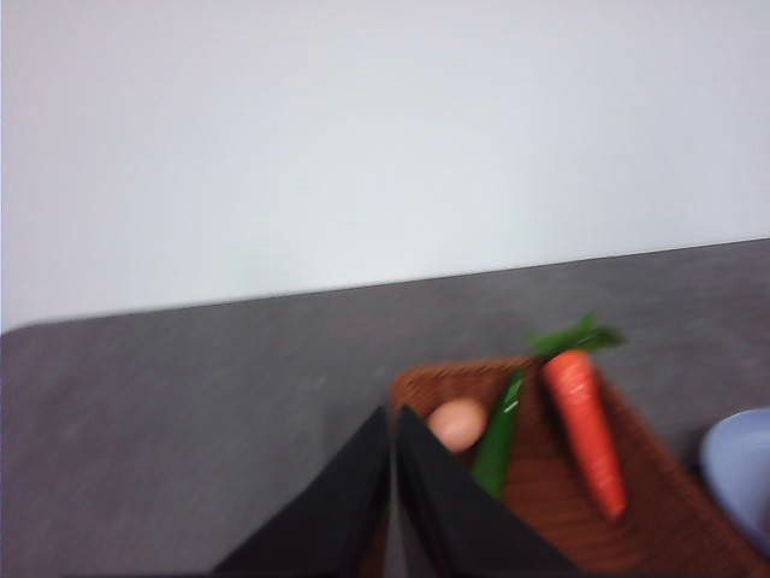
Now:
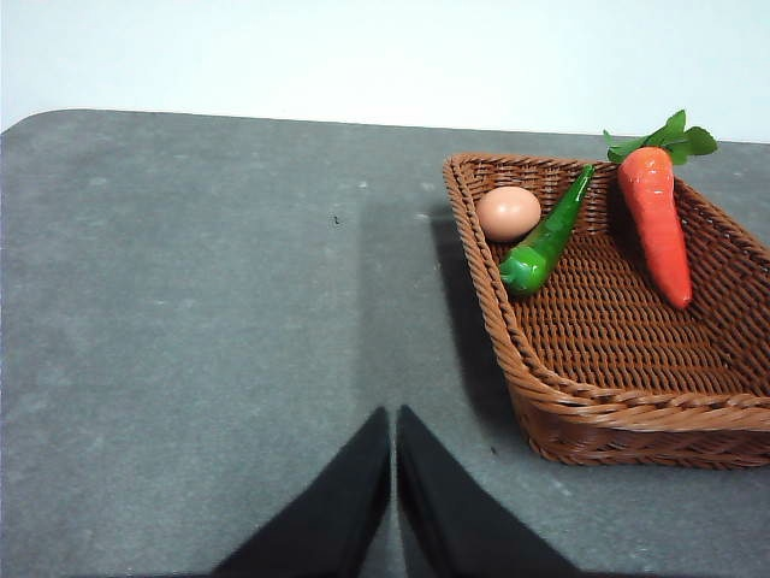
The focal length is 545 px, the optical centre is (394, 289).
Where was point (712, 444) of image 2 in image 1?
out of view
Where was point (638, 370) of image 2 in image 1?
out of view
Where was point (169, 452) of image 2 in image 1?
out of view
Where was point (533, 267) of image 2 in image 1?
hidden
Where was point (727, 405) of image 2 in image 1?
out of view
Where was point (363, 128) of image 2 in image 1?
[313, 297]
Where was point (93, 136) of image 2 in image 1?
[54, 363]
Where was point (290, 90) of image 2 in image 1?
[239, 275]
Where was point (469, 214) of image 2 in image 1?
hidden
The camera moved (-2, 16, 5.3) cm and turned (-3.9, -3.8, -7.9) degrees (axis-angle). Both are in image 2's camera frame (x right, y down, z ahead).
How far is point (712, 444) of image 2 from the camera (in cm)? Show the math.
Match in image 1: out of view, so can't triangulate
Depth by eye ≈ 26.0 cm
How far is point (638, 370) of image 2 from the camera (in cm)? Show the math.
Match in image 1: out of view, so can't triangulate
Depth by eye ≈ 32.4 cm
